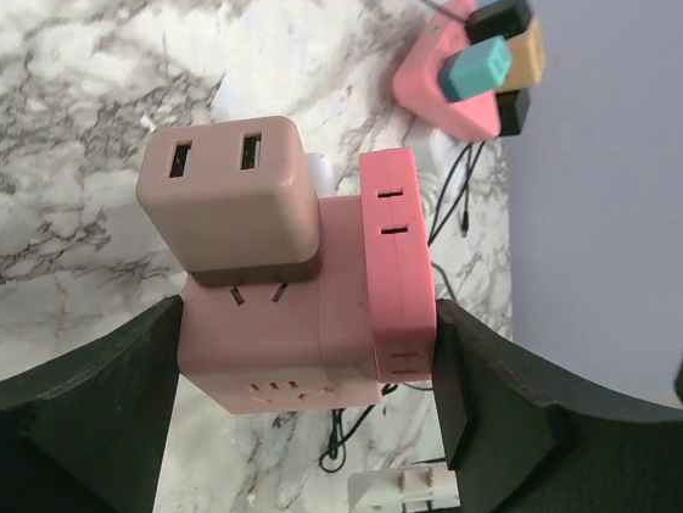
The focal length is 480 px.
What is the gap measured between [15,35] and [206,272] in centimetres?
12.5

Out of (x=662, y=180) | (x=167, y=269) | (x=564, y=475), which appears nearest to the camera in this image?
(x=564, y=475)

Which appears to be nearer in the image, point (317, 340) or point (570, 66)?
point (317, 340)

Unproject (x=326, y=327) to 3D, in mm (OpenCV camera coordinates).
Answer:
(-4, 19, 132)

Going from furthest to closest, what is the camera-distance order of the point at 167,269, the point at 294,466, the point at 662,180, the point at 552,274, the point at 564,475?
the point at 552,274, the point at 662,180, the point at 294,466, the point at 167,269, the point at 564,475

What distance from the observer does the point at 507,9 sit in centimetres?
39.7

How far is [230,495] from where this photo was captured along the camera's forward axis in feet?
0.900

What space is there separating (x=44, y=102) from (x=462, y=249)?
0.492 metres

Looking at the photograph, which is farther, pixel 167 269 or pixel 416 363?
pixel 167 269

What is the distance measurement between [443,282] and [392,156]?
0.414 meters

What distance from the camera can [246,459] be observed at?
0.931 feet

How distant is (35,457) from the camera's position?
0.228 feet

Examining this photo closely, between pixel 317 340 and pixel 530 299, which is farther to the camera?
pixel 530 299

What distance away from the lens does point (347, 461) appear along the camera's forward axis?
1.256 ft

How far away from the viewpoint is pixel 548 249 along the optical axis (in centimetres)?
78.4

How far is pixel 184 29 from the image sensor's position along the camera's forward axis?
0.234 meters

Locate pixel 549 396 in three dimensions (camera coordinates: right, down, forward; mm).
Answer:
(33, 22, 76)

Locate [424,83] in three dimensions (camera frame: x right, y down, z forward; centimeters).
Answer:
(6.4, -13.4, 36.7)

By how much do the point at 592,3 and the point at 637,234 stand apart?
338 millimetres

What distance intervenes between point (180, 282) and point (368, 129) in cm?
21.7

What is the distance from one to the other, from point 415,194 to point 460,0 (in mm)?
382

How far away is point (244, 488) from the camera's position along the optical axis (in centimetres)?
28.4

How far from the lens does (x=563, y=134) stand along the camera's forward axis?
73.0 cm
